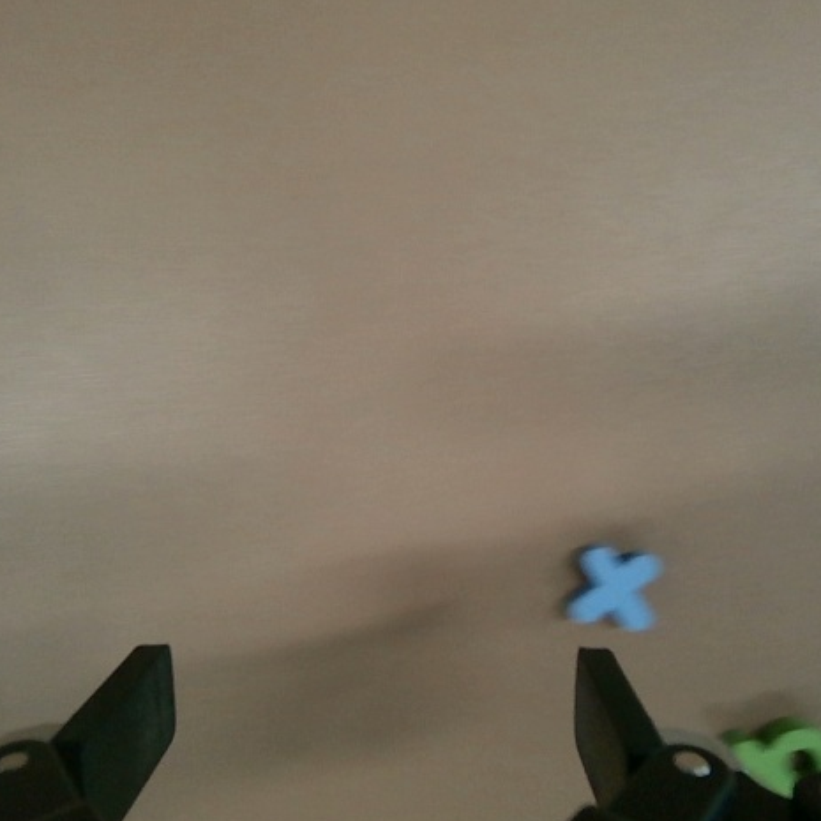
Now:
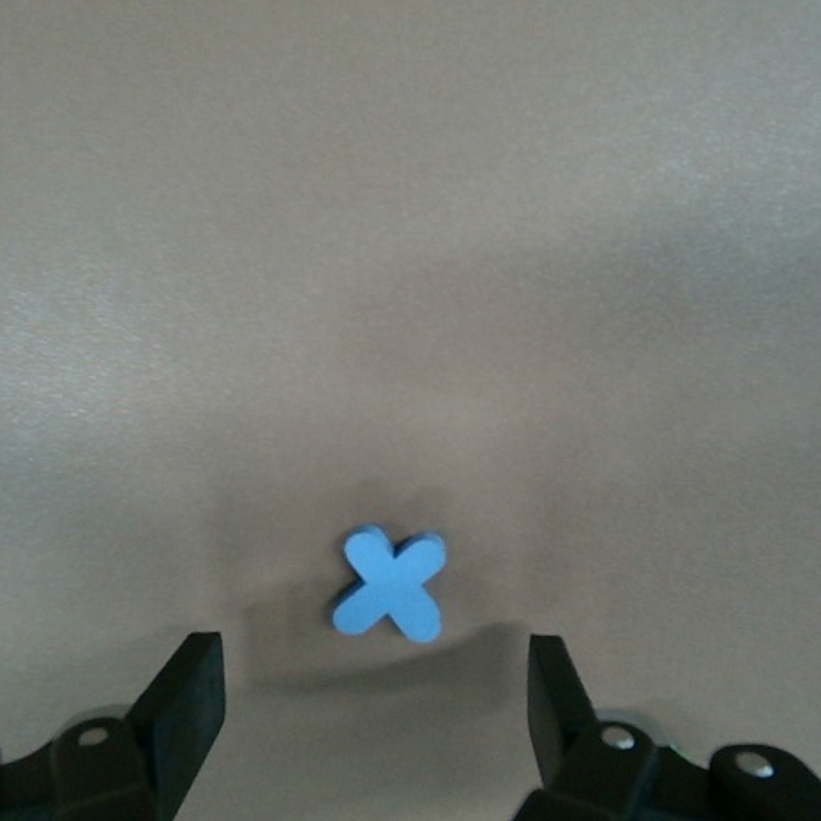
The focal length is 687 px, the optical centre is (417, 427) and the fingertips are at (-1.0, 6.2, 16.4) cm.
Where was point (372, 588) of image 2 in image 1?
[601, 590]
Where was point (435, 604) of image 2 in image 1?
[645, 603]
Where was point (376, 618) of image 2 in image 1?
[602, 612]
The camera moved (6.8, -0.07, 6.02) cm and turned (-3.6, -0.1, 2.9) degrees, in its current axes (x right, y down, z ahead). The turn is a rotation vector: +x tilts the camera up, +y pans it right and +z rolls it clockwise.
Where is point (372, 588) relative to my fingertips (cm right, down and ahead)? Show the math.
Same point in image 1: (601, 590)
Lens distortion: small
With the camera's turn undone = (601, 590) rotated by (3.6, 0.1, -2.9) degrees = (607, 536)
Shift in x = 607 - 372 = 235 px
Pixels from centre = 607 - 417 = 190 px
Depth = (focal length * move right - pixels from centre * move ahead) / shift = (687 * 6.8 - 190 * 6.02) / 235 = (4671.6 - 1143.8) / 235 = 3527.8 / 235 = 15.0 cm
Right of the camera = (x - centre x) * depth / focal length = (372 - 417) * 15.0 / 687 = -1.0 cm
Down from the camera = (y - centre y) * depth / focal length = (588 - 427) * 15.0 / 687 = 3.5 cm
Offset = (right, down, depth) - fingertips = (-1.0, 3.5, 15.0) - (-1.0, 6.2, 16.4) = (0.0, -2.7, -1.4) cm
Would closing now pinch that exact spot? no
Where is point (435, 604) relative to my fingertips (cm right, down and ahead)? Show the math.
Same point in image 1: (645, 603)
Lens distortion: small
With the camera's turn undone = (645, 603) rotated by (3.6, 0.1, -2.9) degrees = (651, 546)
Shift in x = 651 - 435 = 216 px
Pixels from centre = 651 - 417 = 234 px
Depth = (focal length * move right - pixels from centre * move ahead) / shift = (687 * 6.8 - 234 * 6.02) / 216 = (4671.6 - 1408.68) / 216 = 3262.92 / 216 = 15.1 cm
Right of the camera = (x - centre x) * depth / focal length = (435 - 417) * 15.1 / 687 = 0.4 cm
Down from the camera = (y - centre y) * depth / focal length = (604 - 427) * 15.1 / 687 = 3.9 cm
Offset = (right, down, depth) - fingertips = (0.4, 3.9, 15.1) - (-1.0, 6.2, 16.4) = (1.4, -2.3, -1.3) cm
Would closing now pinch that exact spot? no
